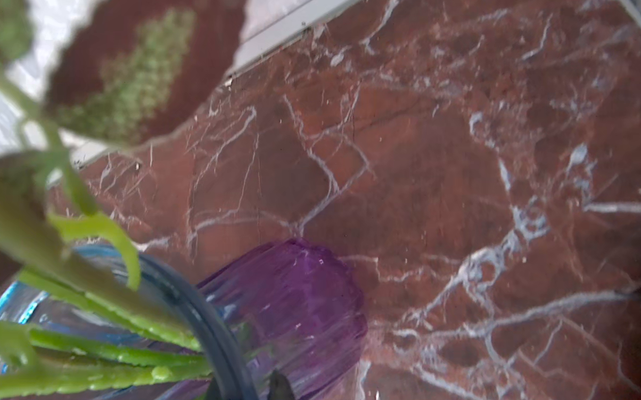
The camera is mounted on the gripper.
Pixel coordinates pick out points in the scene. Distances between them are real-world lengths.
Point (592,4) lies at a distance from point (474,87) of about 8.6 centimetres.
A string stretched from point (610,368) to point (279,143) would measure 25.7 centimetres.
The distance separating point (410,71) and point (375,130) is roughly 5.1 centimetres.
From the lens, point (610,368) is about 26.4 centimetres away.
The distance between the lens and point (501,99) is 29.1 centimetres.
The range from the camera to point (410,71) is 30.5 centimetres.
